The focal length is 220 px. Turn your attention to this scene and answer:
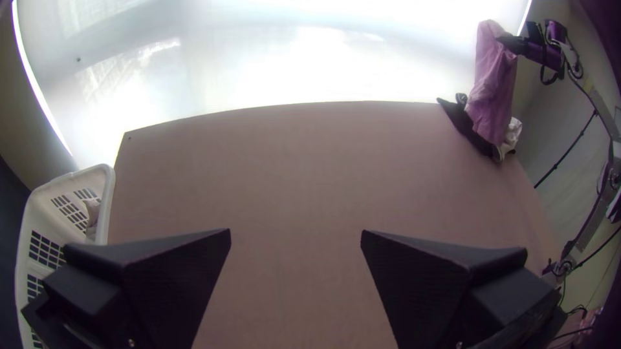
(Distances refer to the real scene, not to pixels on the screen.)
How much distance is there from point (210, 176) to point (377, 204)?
28.3cm

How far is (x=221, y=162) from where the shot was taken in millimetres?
374

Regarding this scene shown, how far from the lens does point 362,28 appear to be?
1.571 feet

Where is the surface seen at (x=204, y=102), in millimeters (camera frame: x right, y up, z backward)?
(-250, 211, -557)

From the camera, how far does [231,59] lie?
487 millimetres

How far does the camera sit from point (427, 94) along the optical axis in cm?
71.7

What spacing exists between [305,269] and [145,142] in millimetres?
395

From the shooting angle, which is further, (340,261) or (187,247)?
(340,261)

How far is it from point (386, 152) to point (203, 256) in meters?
0.426

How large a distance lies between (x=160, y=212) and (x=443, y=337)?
0.369m

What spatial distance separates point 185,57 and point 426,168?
2.017 ft

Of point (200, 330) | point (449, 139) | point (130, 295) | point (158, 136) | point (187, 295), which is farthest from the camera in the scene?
point (449, 139)

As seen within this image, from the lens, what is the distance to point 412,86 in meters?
0.684

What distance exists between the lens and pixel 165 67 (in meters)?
0.442

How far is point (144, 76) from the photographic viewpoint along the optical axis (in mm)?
435

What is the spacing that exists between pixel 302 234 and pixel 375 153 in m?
0.227

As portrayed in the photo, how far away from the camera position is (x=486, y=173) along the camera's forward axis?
44.2cm

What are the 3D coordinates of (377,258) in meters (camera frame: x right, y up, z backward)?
(0.037, -0.036, -0.092)

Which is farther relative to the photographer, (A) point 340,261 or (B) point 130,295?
(A) point 340,261

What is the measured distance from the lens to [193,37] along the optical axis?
0.407 metres

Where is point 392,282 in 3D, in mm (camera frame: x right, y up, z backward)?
(40, -43, -78)

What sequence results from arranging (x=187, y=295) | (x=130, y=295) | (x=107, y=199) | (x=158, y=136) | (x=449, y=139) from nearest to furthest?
(x=130, y=295) < (x=187, y=295) < (x=107, y=199) < (x=158, y=136) < (x=449, y=139)

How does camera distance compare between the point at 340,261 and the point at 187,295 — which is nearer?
the point at 187,295
